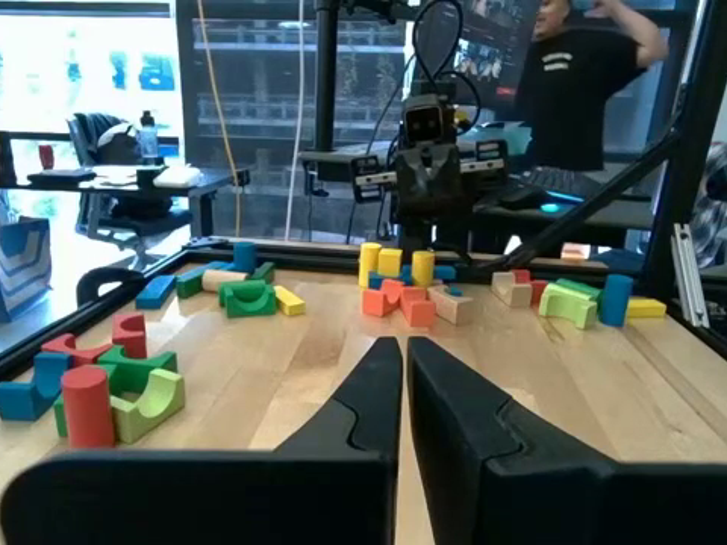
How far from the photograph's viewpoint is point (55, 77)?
3.270m

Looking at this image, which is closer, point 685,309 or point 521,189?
point 685,309

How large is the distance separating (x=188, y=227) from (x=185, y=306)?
9.068ft

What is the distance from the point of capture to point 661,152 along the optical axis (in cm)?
66.8

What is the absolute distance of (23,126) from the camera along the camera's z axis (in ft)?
10.994

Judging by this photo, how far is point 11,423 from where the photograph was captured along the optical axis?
0.371 m

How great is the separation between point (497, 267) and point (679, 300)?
0.244m

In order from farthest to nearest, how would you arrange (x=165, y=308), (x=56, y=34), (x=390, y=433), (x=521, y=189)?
(x=56, y=34) > (x=521, y=189) > (x=165, y=308) > (x=390, y=433)

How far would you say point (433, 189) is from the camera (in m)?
0.536

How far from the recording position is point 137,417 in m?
0.359

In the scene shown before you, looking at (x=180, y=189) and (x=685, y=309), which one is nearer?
(x=685, y=309)

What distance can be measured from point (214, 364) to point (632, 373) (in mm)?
421

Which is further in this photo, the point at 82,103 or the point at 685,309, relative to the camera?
the point at 82,103

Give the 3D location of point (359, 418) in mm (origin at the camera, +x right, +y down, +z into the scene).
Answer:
(-1, 20, 68)

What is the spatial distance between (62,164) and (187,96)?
995 mm

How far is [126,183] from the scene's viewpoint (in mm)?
1998

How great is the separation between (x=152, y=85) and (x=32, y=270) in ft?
4.811

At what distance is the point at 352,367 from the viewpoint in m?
0.488

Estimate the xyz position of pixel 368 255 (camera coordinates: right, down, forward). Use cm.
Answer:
(0.7, -2.4, 69.2)

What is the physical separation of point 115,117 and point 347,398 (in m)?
3.402

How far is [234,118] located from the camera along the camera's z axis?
3.350 meters

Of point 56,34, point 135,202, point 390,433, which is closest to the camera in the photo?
point 390,433

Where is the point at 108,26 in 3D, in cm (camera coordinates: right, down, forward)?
(-169.6, -163.4, 318.5)
